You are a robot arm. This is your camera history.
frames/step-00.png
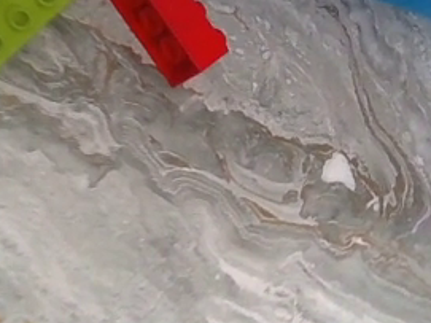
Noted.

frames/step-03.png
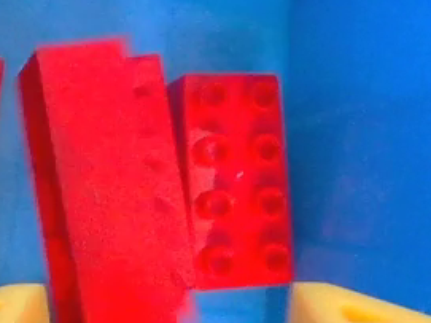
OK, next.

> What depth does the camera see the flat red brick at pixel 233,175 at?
18.9 centimetres
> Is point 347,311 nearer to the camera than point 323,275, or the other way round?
point 347,311
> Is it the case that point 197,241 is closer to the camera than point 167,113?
no
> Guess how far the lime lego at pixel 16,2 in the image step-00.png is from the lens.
25.1 centimetres
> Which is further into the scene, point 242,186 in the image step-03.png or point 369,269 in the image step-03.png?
point 242,186 in the image step-03.png
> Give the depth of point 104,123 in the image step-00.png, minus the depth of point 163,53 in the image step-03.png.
8.0 centimetres
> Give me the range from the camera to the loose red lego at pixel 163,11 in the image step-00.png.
26.9 centimetres
